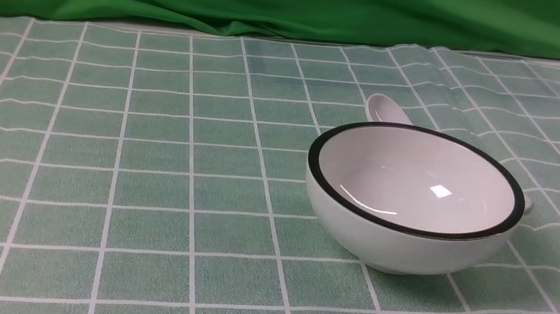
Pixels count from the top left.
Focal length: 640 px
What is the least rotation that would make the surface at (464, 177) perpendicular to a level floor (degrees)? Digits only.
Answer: 42
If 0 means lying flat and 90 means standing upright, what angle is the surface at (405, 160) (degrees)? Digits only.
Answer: 46
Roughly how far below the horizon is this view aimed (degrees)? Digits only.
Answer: 30
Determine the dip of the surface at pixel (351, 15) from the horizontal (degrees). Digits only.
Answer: 63
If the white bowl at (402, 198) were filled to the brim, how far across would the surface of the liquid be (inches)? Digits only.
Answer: 4.2
